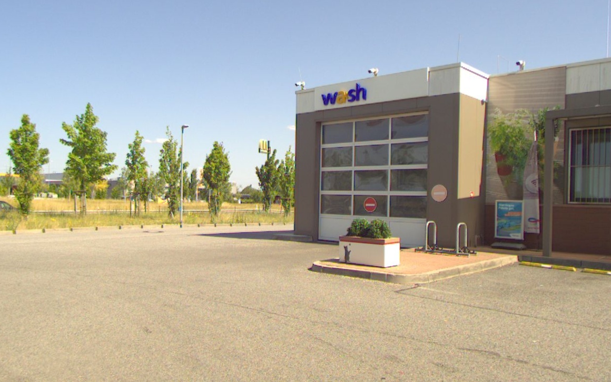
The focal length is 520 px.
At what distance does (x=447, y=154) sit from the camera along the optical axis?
13.4 meters

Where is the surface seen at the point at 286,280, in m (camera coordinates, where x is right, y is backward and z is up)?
(-0.33, -8.33, -1.38)

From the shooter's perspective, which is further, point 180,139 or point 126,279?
point 180,139

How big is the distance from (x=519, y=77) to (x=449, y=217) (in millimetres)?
3976

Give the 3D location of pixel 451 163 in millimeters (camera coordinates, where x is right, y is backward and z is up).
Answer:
(3506, -13336, 659)

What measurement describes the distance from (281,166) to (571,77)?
96.8ft

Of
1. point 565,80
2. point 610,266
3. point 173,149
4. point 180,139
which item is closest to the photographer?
point 610,266

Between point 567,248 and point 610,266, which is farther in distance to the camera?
point 567,248

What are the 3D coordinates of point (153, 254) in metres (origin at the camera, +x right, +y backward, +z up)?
(-3.38, -11.15, -1.36)

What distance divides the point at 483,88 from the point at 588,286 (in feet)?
23.3

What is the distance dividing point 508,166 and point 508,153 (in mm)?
321

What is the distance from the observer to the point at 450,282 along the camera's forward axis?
28.3 ft

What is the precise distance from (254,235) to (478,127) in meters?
6.93

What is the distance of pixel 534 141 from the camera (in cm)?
1384

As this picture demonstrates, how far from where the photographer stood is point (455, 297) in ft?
25.2

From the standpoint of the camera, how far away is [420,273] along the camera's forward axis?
8.93m

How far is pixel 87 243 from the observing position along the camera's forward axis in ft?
44.3

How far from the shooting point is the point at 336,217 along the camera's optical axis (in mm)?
15721

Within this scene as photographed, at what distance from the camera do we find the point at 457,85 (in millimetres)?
13405

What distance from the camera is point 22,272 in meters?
8.48

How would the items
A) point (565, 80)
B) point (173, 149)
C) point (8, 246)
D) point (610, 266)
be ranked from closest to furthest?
point (610, 266)
point (8, 246)
point (565, 80)
point (173, 149)

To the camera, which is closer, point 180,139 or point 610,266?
point 610,266

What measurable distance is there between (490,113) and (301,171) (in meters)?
5.44
